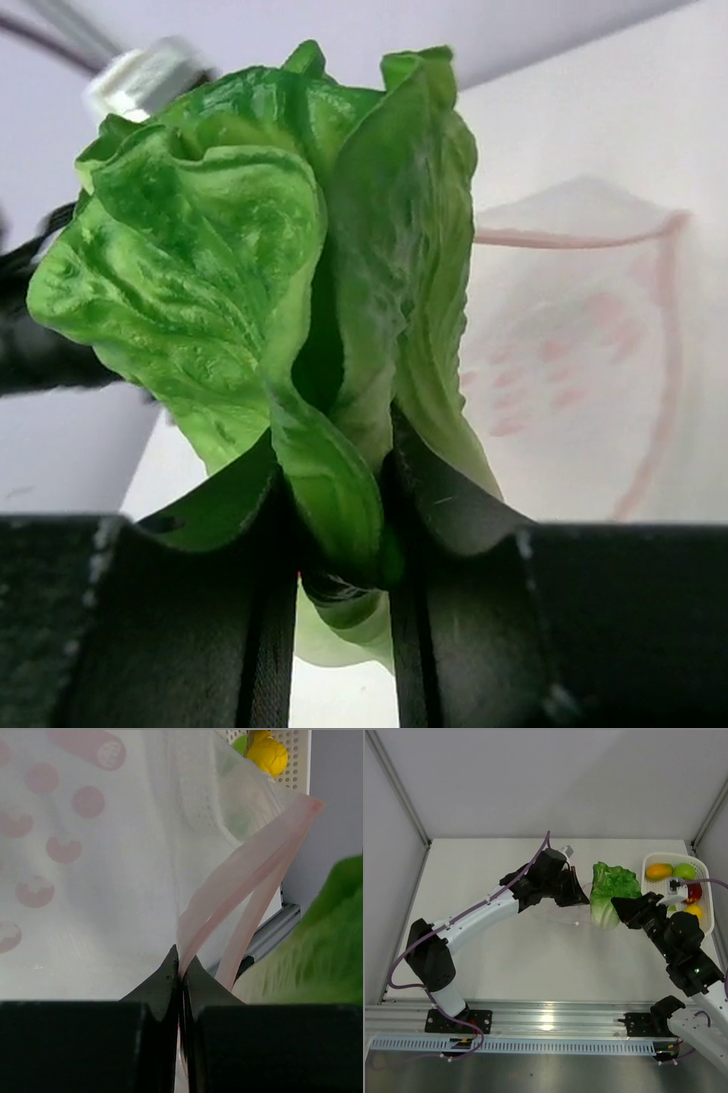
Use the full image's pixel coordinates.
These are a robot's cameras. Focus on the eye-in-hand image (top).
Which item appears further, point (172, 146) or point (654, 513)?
point (654, 513)

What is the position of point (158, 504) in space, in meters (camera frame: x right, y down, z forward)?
(-0.274, 0.187, 0.779)

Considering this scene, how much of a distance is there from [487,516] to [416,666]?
0.081 feet

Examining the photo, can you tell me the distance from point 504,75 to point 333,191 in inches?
25.95

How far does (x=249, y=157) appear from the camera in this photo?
0.362 ft

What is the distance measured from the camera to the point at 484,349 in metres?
0.524

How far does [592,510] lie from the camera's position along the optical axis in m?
0.402

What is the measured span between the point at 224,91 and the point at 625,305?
0.406 metres

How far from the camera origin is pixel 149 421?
0.904 metres

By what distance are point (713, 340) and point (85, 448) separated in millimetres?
778

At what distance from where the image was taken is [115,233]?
0.415ft

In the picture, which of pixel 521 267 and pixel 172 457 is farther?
pixel 172 457

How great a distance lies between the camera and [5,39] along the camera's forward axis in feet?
2.495

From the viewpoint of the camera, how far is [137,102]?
246 mm

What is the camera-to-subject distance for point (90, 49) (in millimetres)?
806

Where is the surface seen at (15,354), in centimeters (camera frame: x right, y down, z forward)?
(-13.9, -0.4, 23.1)
